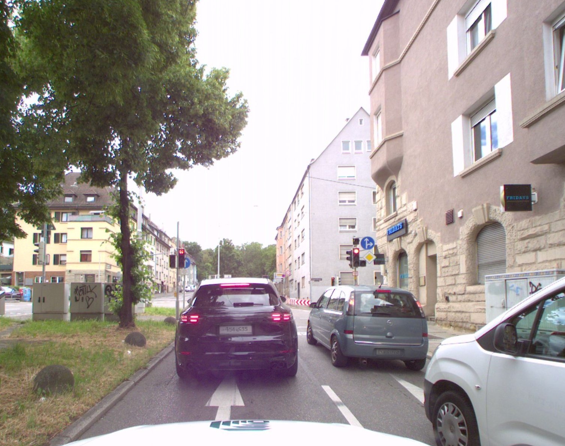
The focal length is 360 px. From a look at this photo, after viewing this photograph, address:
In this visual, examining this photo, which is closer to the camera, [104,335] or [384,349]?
[384,349]

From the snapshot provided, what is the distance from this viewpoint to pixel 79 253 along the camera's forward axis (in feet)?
145

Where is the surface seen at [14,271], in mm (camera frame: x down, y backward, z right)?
(6395, -45645, -37058)

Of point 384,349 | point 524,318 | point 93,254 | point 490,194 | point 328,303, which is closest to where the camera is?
point 524,318

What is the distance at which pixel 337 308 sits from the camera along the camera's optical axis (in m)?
7.17

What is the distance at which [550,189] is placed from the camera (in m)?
9.12

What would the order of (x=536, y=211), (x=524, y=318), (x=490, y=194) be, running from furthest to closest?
(x=490, y=194), (x=536, y=211), (x=524, y=318)

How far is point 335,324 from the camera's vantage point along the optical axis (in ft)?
23.5

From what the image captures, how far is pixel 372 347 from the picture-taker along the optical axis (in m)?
6.47

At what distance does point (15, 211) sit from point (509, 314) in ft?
37.1

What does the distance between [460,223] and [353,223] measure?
2604 cm

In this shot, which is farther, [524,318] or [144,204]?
[144,204]

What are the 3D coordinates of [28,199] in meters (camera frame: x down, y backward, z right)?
(-0.71, -9.99, -7.42)

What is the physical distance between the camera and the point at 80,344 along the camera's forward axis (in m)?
6.56

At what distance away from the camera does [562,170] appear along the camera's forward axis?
886cm

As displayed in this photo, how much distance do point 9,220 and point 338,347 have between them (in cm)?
854

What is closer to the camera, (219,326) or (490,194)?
(219,326)

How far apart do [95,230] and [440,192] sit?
4327cm

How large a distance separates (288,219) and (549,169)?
151 ft

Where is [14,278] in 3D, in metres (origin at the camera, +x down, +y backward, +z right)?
(7.37, -45.99, -37.42)

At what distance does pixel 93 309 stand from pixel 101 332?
4.09 m

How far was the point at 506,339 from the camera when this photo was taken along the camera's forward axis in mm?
2864

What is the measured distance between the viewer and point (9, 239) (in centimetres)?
925
